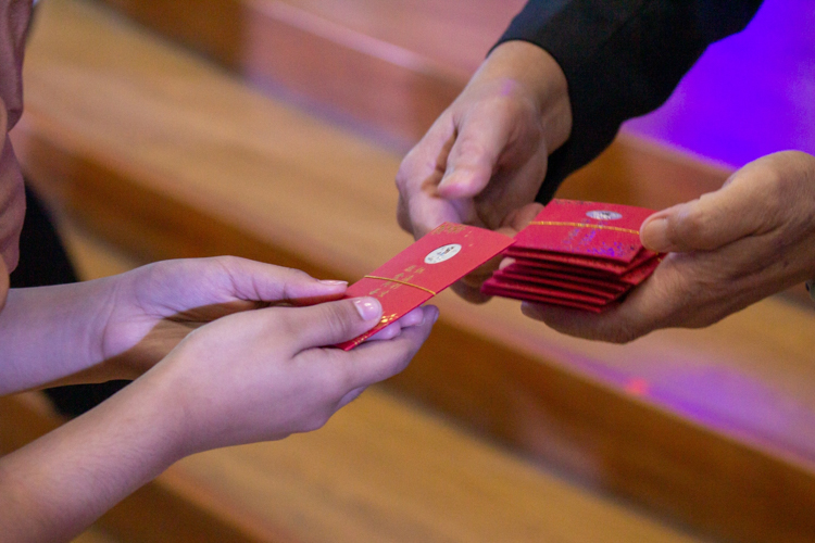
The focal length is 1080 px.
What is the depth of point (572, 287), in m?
0.591
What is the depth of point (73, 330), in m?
0.562
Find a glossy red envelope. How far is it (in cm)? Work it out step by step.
Location: (426, 270)
Edge pixels: (339, 344), (491, 231)
Apparent span = √((491 − 339)² + (344 − 231)²) = 189 px
Physical span ≈ 9.5 cm
Depth = focal length × physical span / apparent span = 1080 × 9.5 / 189 = 54.3 cm
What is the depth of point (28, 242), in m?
0.774
